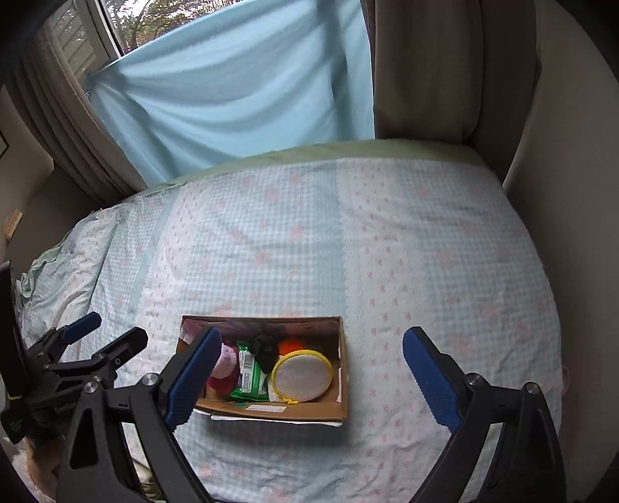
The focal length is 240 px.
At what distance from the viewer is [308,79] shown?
0.714 meters

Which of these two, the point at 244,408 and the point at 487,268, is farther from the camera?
the point at 487,268

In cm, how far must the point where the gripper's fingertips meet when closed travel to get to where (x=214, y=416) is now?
34.9

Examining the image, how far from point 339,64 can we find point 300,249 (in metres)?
0.736

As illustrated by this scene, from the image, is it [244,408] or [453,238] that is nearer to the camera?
[244,408]

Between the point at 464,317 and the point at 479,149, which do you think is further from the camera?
the point at 479,149

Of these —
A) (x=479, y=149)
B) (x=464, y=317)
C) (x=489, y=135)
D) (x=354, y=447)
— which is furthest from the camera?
(x=479, y=149)

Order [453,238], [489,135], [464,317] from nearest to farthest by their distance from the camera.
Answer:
[464,317]
[453,238]
[489,135]

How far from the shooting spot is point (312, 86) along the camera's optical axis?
2.435 ft

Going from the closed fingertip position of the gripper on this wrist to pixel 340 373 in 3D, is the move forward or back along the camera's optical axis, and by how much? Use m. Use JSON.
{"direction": "forward", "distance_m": 0.212}

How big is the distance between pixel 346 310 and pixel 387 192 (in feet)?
1.116

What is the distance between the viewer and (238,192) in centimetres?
71.4

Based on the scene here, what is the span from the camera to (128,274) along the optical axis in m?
0.657

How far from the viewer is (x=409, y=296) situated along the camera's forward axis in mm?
466

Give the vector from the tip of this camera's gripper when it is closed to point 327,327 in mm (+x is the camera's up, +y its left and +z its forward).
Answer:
(-76, -29, 285)

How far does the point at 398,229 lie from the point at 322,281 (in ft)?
0.734

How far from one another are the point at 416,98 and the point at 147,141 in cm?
123.5

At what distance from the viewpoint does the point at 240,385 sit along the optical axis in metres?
0.390

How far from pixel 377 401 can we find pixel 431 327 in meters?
0.181

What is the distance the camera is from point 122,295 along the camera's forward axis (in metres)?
0.619

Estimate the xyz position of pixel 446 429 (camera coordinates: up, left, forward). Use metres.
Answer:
(-0.312, -0.259, 0.314)

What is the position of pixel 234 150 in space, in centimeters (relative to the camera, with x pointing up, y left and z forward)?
(55.2, 36.6, 101.5)

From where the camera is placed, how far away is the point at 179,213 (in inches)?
29.04

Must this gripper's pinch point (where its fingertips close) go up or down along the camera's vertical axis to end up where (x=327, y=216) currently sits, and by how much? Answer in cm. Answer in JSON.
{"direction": "up", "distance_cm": 16.2}

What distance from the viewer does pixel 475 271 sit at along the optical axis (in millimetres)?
450

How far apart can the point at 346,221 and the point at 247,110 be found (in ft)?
2.276

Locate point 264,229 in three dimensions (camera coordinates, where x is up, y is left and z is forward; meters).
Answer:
(0.094, 0.121, 0.619)
